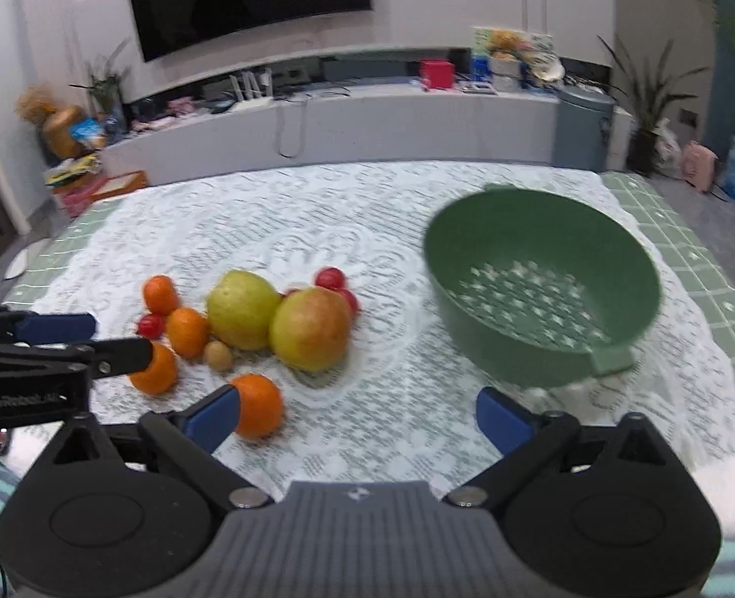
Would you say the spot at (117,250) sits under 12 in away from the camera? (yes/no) no
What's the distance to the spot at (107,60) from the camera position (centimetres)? 143.4 cm
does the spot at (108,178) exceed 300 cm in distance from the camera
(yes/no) no
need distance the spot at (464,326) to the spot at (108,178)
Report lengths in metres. 2.300 m
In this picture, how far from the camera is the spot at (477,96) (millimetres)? 1358 mm
